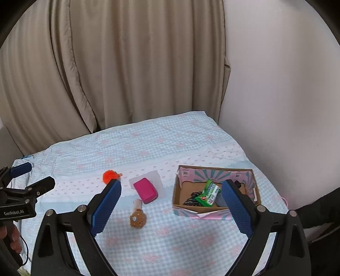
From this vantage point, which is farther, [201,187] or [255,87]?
[255,87]

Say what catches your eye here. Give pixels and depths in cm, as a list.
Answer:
- green packet (207, 196): 40.8 cm
- cardboard box (214, 209): 34.4 cm
- checked bed (170, 244): 34.4 cm

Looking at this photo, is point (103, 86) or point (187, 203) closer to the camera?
point (187, 203)

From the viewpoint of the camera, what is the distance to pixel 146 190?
1.573 ft

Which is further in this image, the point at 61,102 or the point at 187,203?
the point at 61,102

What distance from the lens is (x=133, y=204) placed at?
45.6 cm

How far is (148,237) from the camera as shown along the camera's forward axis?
1.199 feet

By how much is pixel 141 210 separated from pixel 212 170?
31.1 cm

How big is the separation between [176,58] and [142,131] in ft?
1.79

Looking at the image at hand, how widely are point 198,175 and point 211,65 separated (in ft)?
2.67

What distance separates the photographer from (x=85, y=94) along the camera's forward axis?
2.372 ft

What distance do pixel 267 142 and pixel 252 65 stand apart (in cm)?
46.7

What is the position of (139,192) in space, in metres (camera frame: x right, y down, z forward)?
(-0.116, 0.193, 0.473)

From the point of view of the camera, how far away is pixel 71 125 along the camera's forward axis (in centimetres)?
75.9

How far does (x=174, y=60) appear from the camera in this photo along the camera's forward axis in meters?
0.76

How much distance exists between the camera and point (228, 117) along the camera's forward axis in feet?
3.08

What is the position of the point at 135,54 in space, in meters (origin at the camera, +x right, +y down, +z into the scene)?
(-0.207, -0.556, 0.659)

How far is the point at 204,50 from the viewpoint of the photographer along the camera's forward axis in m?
0.74
